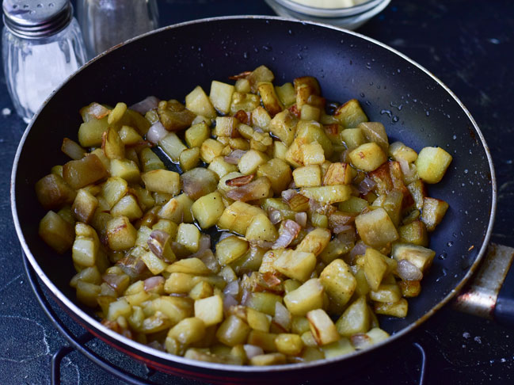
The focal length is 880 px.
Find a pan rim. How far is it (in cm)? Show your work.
Position in the image: (248, 367)
Endpoints: (26, 257), (493, 189)
Apparent size = sqrt((493 - 26)^2 + (257 - 189)^2) = 472 px
Physical size: about 27.0 cm
Distance from the camera = focal length * physical size / apparent size = 880 * 27.0 / 472 = 50.3 cm
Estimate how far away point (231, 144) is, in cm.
65.5
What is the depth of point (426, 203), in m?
0.621
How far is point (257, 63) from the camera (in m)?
0.700
